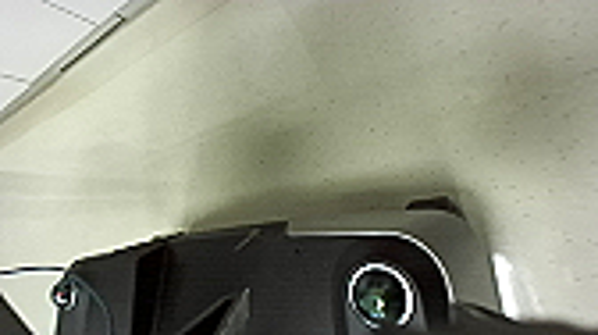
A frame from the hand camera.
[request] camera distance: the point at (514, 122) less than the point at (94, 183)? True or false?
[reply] true
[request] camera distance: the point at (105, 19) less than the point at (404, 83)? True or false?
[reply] false
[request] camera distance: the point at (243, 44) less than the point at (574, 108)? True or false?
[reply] false
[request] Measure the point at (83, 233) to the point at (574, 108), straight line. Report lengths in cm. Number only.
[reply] 129.0
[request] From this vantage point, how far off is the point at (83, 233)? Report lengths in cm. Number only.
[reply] 106.4
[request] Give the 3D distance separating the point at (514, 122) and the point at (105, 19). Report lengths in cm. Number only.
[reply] 115.0
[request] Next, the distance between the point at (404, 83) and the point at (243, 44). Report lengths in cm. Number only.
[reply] 40.3
